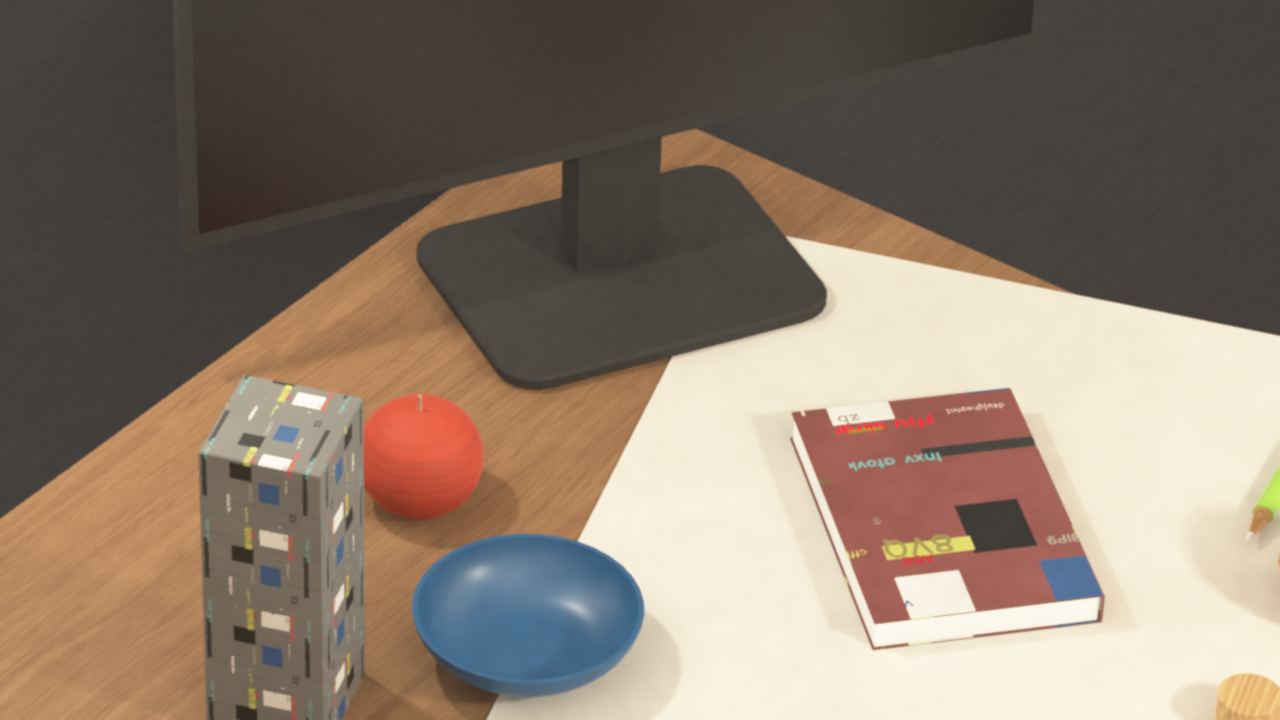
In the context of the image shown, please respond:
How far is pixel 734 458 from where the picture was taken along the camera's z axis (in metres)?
3.012

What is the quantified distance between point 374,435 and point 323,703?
8.40 inches

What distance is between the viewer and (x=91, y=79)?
4.670 metres

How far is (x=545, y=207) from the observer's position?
3194 millimetres

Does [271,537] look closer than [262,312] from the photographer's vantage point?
Yes

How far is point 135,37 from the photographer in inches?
186.13

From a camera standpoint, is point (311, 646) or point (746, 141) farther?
point (746, 141)

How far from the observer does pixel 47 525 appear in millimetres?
2947

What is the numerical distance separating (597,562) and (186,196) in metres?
0.327

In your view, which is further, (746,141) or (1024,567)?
(746,141)

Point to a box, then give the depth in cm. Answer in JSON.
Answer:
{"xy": [283, 553], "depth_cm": 271.6}

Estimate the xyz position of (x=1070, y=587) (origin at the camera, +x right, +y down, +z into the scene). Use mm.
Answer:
(245, 129, 2894)

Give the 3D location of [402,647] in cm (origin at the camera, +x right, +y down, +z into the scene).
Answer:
(-13.4, 16.2, 286.9)

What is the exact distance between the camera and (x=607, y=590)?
2882mm

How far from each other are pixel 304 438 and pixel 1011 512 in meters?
0.465

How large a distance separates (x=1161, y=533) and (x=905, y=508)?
152 millimetres

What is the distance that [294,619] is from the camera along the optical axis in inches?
107.93

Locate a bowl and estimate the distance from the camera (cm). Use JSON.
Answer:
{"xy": [528, 614], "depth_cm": 288.6}

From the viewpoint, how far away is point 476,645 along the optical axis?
2.863 meters
